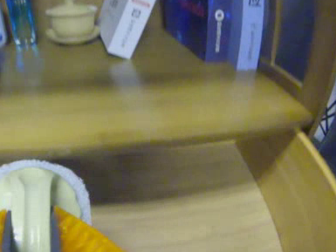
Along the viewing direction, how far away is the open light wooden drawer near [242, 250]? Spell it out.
eleven inches
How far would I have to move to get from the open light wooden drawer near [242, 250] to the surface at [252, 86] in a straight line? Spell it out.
eight inches
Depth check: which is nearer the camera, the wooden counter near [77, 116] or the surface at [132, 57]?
the wooden counter near [77, 116]
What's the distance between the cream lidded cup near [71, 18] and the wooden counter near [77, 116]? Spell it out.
eight inches
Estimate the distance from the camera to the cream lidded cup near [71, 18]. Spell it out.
fourteen inches
